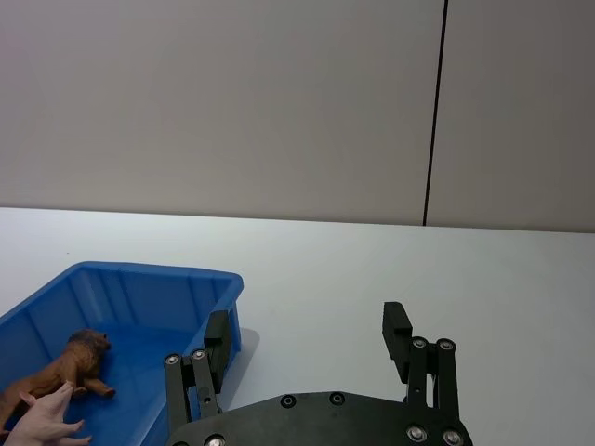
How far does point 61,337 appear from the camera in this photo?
33.1cm

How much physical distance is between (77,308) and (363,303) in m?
0.285

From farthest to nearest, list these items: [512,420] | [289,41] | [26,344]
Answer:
[289,41]
[26,344]
[512,420]

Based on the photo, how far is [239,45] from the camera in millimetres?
491

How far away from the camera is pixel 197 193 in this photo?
605mm

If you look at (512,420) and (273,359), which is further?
(273,359)

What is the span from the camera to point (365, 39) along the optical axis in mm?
457

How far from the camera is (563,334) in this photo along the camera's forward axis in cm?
33.3

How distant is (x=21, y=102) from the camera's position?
586mm

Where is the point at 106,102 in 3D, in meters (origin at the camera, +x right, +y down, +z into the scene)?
(-0.292, -0.186, 0.560)

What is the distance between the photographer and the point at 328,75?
0.485 meters

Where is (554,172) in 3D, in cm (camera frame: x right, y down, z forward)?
(34.1, -6.7, 47.8)

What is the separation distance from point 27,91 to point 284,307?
1.783 ft

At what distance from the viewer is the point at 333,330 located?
355mm

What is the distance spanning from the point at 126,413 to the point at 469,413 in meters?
0.260

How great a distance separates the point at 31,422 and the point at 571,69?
614mm

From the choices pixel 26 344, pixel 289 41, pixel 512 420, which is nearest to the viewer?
pixel 512 420

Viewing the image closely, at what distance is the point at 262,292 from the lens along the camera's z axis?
41.7cm

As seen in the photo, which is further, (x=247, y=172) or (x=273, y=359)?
(x=247, y=172)

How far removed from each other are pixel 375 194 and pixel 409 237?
0.082m

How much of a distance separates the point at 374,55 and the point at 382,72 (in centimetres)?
2.4

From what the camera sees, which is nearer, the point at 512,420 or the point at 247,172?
the point at 512,420

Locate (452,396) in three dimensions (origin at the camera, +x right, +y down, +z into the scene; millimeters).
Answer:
(56, 62, 130)
